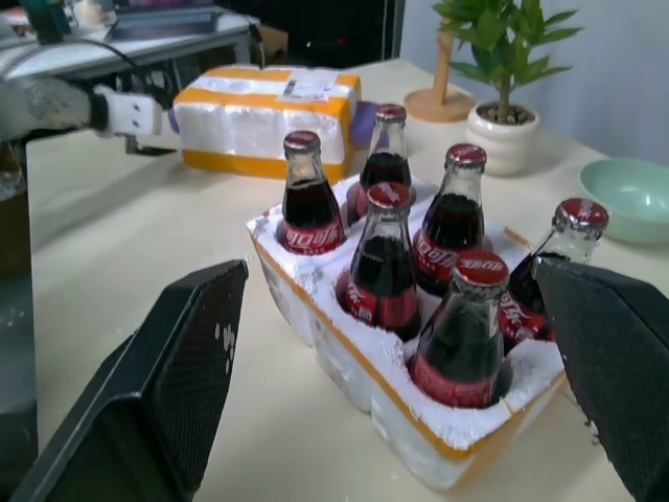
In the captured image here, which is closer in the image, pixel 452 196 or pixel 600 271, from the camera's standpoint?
pixel 600 271

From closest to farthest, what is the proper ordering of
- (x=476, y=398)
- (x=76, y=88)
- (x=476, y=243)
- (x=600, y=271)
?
(x=600, y=271) → (x=476, y=398) → (x=476, y=243) → (x=76, y=88)

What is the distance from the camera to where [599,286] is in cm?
7.6

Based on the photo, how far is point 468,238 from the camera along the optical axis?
0.313 meters

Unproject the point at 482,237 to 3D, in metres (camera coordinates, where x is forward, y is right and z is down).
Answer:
(0.323, 0.120, -0.010)

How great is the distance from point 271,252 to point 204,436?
0.276 m

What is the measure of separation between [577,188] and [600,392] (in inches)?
23.14

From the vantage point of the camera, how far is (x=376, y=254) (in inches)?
10.65

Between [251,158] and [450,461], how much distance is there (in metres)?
0.467

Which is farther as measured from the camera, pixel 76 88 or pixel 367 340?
pixel 76 88

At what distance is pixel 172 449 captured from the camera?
0.063 meters

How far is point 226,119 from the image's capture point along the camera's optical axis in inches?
21.53

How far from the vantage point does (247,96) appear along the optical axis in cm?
56.9

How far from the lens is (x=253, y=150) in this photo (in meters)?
0.571

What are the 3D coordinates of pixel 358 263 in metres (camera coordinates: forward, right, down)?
(0.287, 0.020, 0.009)

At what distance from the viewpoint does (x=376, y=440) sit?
315mm

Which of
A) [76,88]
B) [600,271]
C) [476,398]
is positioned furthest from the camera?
[76,88]

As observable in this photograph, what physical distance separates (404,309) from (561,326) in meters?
0.203

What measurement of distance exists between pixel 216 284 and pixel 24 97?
0.507m

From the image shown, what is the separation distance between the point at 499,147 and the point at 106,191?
0.555m

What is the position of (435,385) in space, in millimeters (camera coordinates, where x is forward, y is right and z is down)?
(237, 61, 78)

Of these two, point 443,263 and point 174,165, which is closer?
point 443,263

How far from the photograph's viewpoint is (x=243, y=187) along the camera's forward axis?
0.588 m
